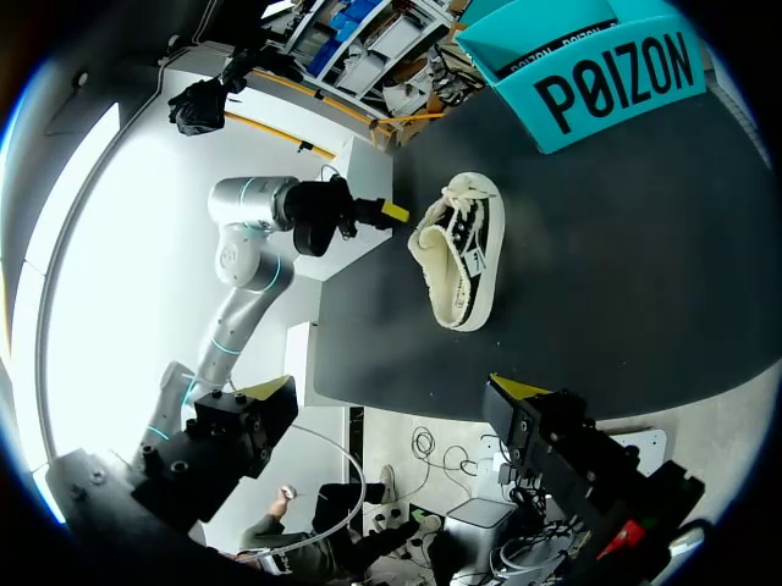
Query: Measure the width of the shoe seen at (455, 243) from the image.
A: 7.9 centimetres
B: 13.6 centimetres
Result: B
